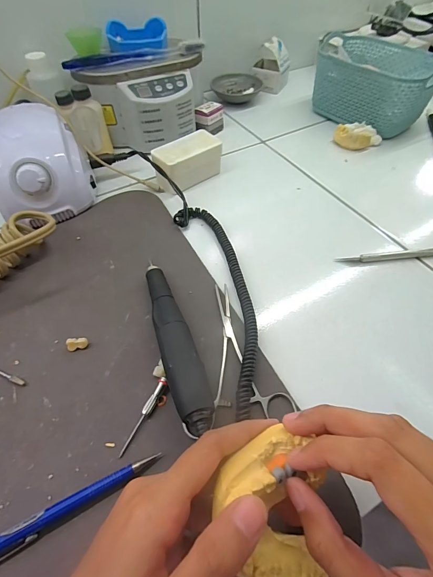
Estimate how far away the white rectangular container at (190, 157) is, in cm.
39.3
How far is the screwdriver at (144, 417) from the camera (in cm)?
22.8
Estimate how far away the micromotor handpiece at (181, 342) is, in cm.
25.6
